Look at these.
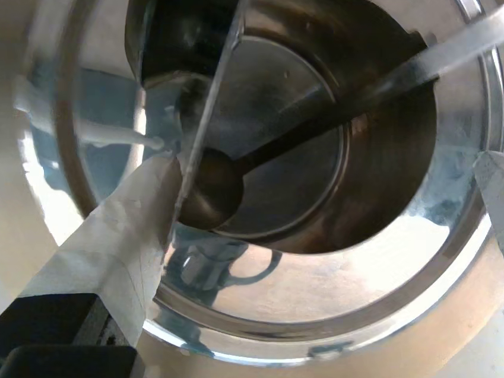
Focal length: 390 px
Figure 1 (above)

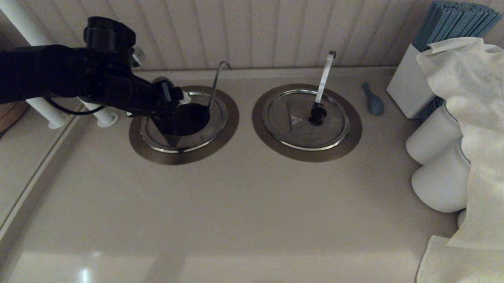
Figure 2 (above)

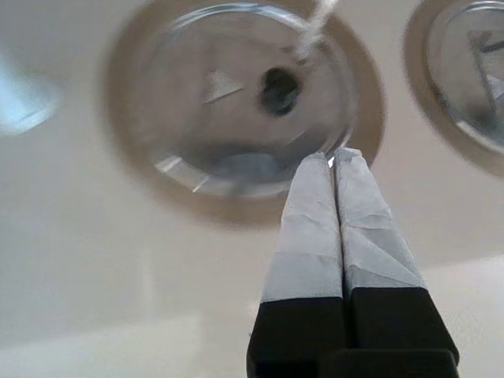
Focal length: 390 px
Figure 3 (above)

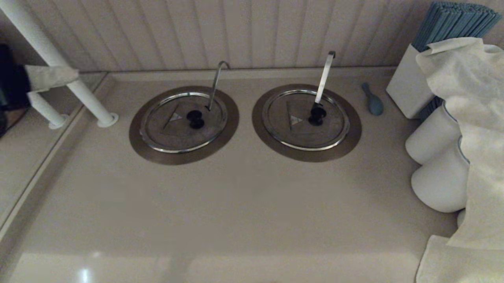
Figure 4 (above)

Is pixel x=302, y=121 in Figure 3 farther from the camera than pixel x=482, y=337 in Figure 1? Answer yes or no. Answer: Yes.
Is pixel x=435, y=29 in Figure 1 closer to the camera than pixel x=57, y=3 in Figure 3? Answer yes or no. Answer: Yes.
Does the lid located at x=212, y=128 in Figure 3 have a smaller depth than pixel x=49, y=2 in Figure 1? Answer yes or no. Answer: No.
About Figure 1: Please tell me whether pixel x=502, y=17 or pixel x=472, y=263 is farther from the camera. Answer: pixel x=472, y=263
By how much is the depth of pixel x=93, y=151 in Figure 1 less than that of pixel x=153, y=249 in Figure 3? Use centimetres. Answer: 18.2
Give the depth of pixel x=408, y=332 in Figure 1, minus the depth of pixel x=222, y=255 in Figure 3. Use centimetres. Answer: -17.5
